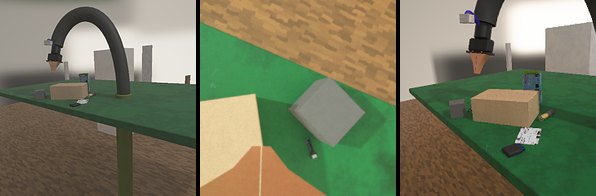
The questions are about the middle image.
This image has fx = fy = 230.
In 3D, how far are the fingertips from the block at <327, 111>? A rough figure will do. 123 mm
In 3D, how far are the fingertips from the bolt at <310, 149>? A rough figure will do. 156 mm
